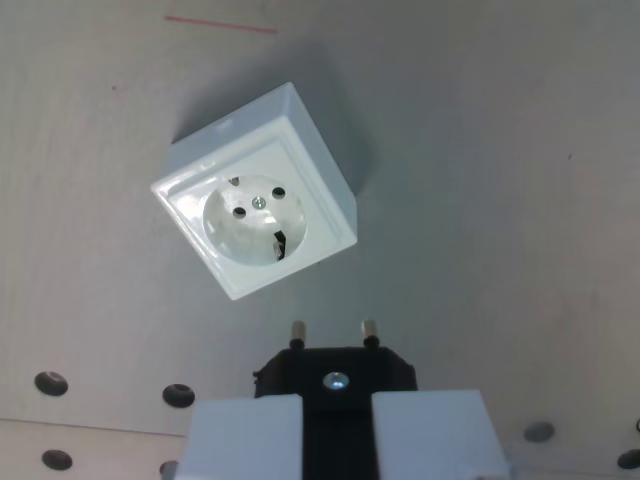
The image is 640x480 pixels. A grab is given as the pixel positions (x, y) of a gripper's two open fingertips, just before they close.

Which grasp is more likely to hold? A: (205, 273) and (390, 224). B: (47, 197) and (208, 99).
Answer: A

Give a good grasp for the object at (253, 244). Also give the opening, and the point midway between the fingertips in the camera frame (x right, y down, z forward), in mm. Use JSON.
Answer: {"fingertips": [[183, 239], [354, 143]], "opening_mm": 88, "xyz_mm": [-25, -22, 262]}

